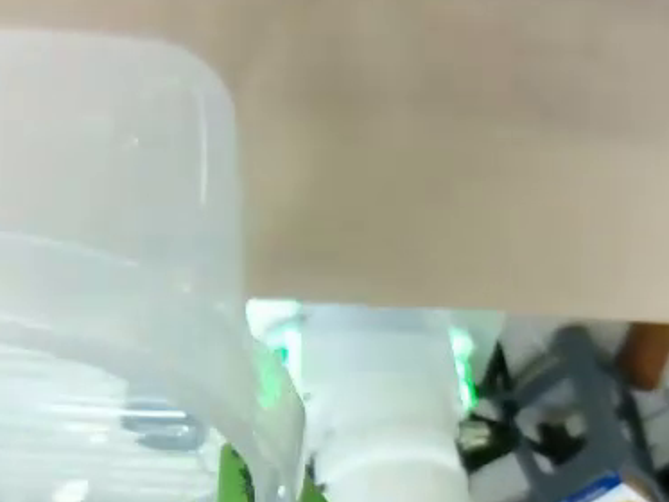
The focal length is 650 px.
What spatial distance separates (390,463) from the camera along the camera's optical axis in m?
0.412

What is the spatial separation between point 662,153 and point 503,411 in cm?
32.2

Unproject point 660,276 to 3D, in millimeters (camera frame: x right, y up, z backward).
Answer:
(208, -11, -380)

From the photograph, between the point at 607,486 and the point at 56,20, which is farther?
the point at 607,486

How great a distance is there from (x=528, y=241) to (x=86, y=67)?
9.62 inches

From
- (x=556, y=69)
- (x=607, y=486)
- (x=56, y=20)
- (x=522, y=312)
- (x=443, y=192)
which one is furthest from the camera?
(x=607, y=486)

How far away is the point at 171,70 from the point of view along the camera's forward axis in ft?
0.894

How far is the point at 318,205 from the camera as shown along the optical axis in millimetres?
330

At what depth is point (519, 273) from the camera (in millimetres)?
368

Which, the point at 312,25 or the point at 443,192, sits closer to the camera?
the point at 312,25

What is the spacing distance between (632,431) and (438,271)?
1.417 meters

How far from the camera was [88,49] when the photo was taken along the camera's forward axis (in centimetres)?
26.4

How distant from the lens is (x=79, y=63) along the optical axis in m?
0.264

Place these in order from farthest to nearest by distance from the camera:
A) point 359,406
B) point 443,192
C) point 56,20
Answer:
point 359,406
point 443,192
point 56,20

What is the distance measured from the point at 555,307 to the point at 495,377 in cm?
21.2

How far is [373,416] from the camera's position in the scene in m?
0.439

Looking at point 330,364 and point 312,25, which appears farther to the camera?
point 330,364

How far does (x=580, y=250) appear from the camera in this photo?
361 millimetres

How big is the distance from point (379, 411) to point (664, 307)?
209 millimetres

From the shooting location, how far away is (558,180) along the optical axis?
0.331m

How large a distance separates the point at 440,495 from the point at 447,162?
21.5cm

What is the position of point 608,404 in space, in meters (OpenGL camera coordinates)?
(0.705, -0.366, -1.528)

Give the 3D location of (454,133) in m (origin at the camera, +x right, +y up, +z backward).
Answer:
(0.059, 0.057, -0.311)
